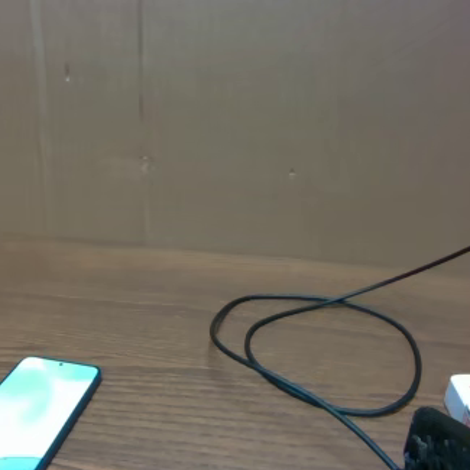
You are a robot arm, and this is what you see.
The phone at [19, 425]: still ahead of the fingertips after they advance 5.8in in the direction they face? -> Yes
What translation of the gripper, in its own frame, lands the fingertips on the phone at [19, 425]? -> 12.0cm left / 18.4cm down / 18.9cm forward
